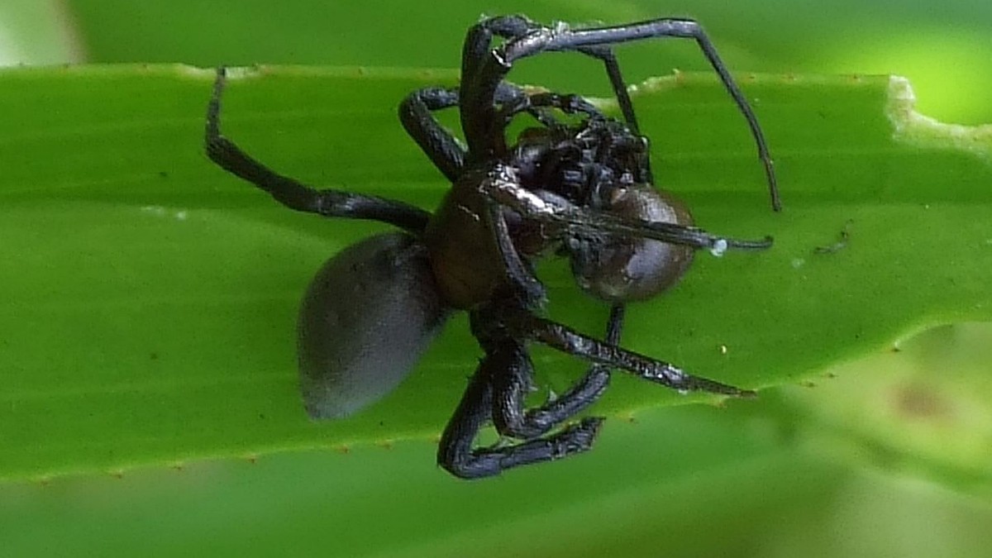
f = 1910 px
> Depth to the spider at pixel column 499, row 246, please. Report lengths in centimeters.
~4.6 centimeters
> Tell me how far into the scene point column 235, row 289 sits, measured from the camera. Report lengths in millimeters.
~45 millimeters
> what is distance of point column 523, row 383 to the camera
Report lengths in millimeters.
~47 millimeters
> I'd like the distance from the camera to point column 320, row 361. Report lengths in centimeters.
~4.5 centimeters
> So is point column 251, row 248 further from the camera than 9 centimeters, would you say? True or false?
false
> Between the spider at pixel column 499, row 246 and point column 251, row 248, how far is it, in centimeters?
~0.6 centimeters
